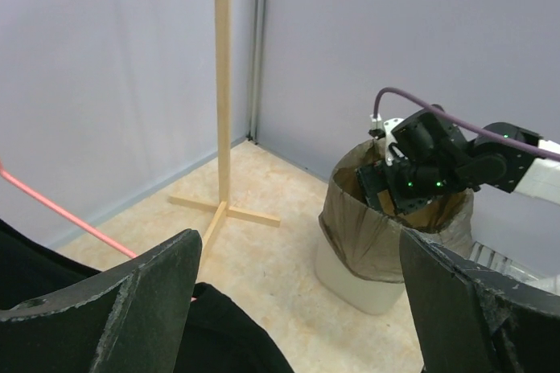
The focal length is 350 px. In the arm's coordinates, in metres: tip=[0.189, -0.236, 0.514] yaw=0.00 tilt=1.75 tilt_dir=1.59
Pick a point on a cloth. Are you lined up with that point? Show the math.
Cloth: at (1, 265)
Going straight down, the gripper lands: below the image
Offset right in the image: about -0.217 m
Offset up in the image: about 0.064 m
Image right, in the arm's axes = (cos(yaw), sin(yaw)) = (cos(0.00), sin(0.00)) = (1.000, 0.000)
Image up, in the arm's axes = (-sin(yaw), cos(yaw)) = (0.000, 1.000)
Move = offset right * image right + offset up * image up = -0.217 * (1.000, 0.000) + 0.064 * (0.000, 1.000) = (-0.217, 0.064) m
Goal = tip + move = (0.189, -0.236) + (-0.217, 0.064) = (-0.028, -0.172) m
Distance to move = sqrt((-0.217)^2 + 0.064^2) = 0.226 m
Lined up (within 0.02 m)? 0.226 >= 0.02, so no
